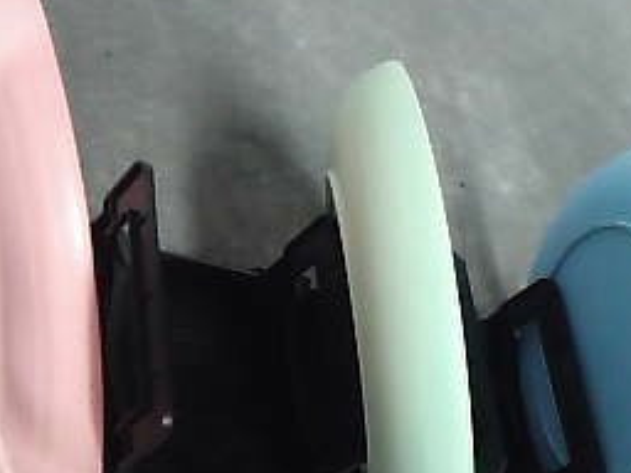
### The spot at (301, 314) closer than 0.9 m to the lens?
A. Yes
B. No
A

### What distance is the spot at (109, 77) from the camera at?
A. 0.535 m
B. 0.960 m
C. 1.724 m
A

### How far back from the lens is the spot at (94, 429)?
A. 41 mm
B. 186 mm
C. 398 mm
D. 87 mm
C

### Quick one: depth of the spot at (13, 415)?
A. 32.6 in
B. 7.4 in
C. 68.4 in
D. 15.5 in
D

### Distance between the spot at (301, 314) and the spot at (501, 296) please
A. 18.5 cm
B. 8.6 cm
A

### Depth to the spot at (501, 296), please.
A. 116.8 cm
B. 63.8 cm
B

